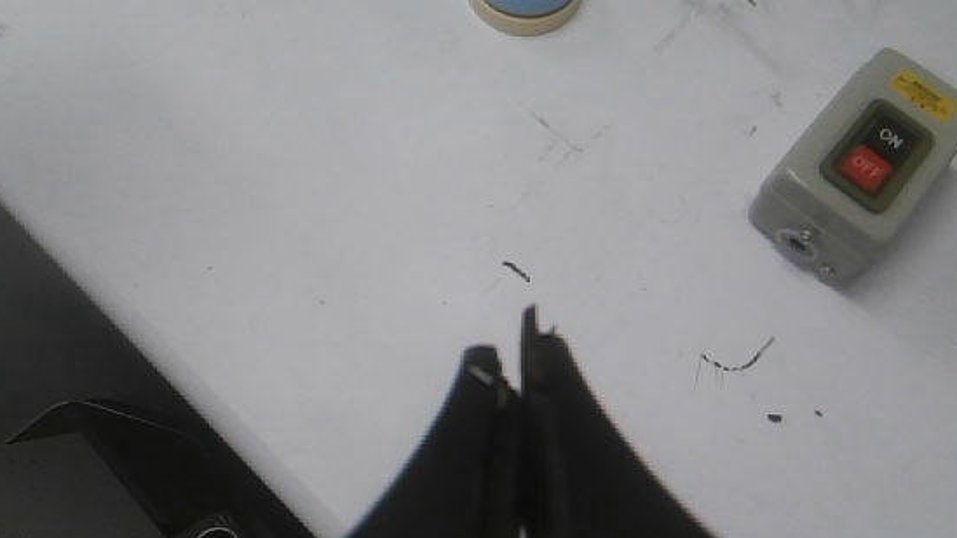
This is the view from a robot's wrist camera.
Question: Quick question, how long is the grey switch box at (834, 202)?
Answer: 4.2 inches

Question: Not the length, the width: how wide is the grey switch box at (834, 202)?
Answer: 2.1 inches

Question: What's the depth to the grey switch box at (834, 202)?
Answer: 14.5 inches

